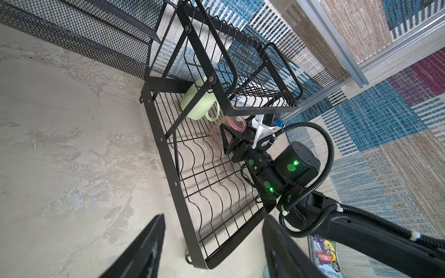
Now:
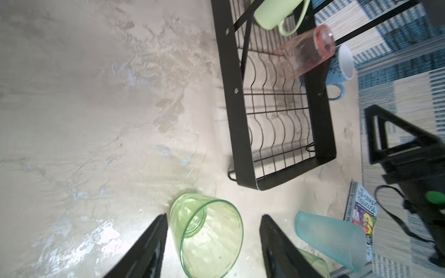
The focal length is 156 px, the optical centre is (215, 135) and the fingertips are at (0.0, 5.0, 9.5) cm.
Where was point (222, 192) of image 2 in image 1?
out of view
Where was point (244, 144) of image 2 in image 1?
[189, 229]
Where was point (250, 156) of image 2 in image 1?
[195, 238]
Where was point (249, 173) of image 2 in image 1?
[198, 255]
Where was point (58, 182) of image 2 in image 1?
out of view
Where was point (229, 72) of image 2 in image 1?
[168, 168]
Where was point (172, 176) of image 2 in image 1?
out of view
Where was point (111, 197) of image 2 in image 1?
out of view
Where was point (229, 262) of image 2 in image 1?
out of view
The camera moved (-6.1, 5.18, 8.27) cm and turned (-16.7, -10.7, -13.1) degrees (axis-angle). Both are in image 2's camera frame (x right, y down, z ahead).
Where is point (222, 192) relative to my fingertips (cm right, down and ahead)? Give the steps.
Match in image 1: out of view, so can't triangulate
Estimated depth ≈ 29.3 cm
Right of the camera ≈ 1.4 cm
Down from the camera ≈ 10.2 cm
From the fingertips = (right, down, depth) - fingertips = (1.4, 10.2, 29.3) - (0.0, 5.0, 9.5) = (1.4, 5.2, 19.8) cm
Would the fingertips close on that exact spot? no
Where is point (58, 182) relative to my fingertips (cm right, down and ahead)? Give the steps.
Match in image 1: out of view, so can't triangulate
Estimated depth ≈ 18.4 cm
Right of the camera ≈ -18.5 cm
Down from the camera ≈ 5.3 cm
From the fingertips = (right, down, depth) - fingertips = (-18.5, 5.3, 18.4) - (0.0, 5.0, 9.5) = (-18.5, 0.3, 8.9) cm
Would the fingertips close on that exact spot? no
